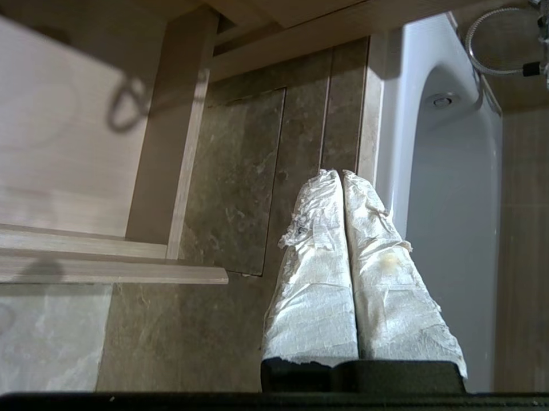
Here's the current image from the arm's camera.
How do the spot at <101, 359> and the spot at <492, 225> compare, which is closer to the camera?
spot at <101, 359>
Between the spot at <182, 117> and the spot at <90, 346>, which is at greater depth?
spot at <90, 346>
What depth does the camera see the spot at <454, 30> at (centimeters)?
74.6
